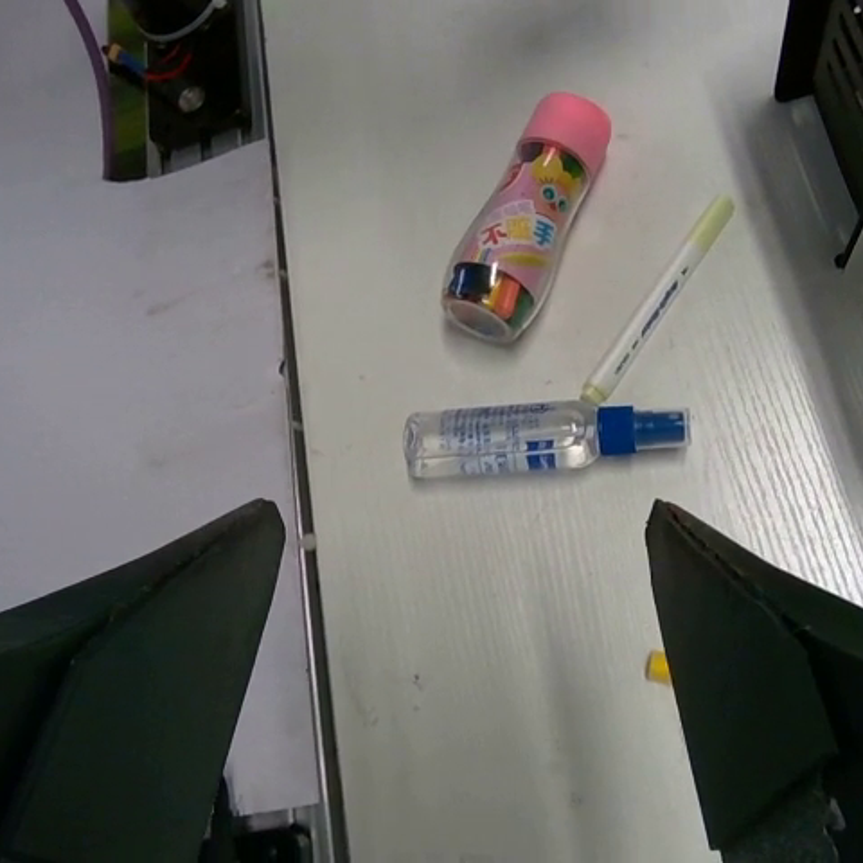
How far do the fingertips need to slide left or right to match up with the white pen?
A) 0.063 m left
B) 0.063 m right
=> B
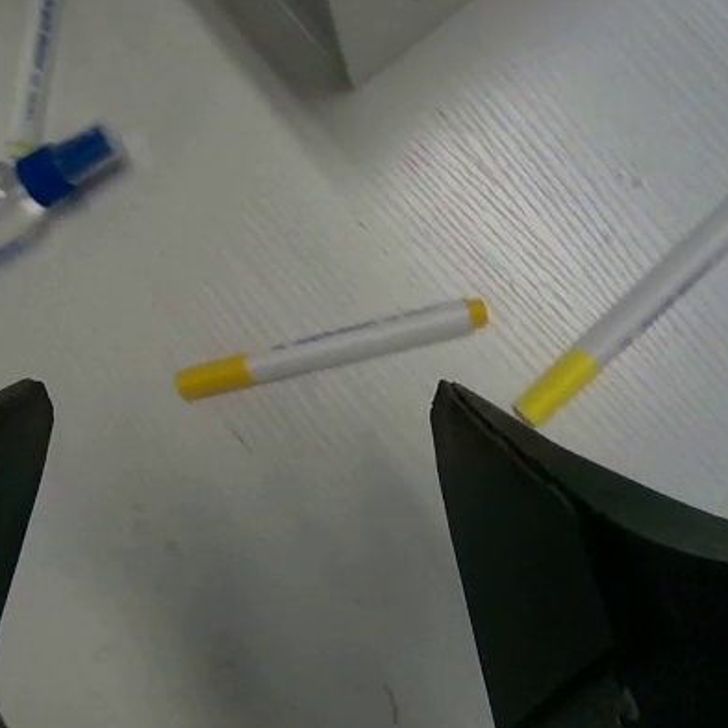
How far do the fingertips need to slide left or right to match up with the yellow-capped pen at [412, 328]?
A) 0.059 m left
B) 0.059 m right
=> B
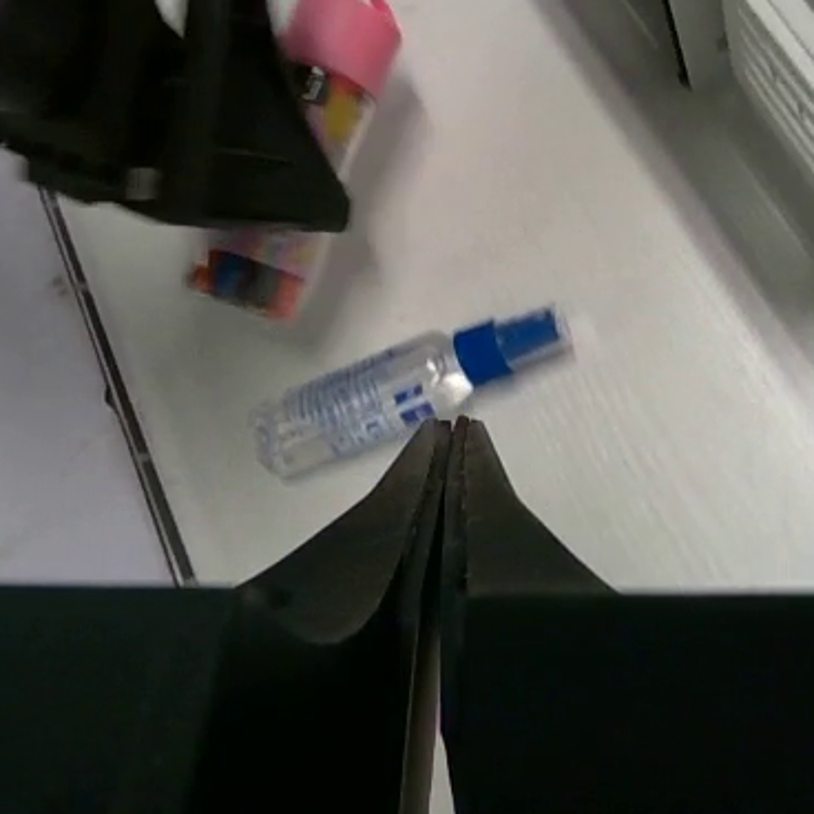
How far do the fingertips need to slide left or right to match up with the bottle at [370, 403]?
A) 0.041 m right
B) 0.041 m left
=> B
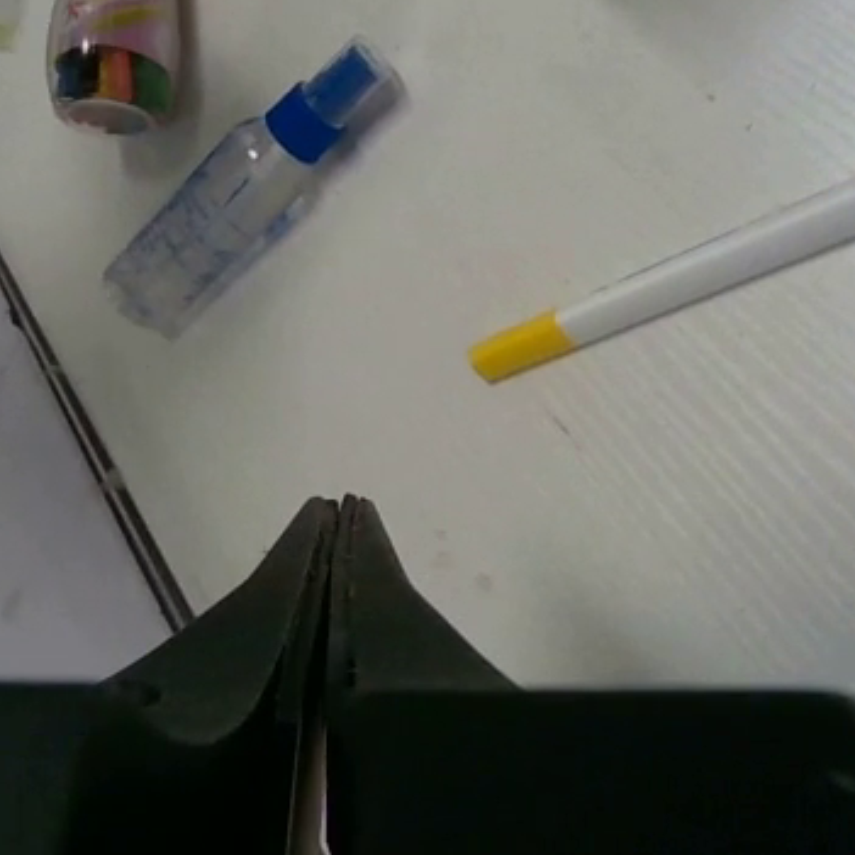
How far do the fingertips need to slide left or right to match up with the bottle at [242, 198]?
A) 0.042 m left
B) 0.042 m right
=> A
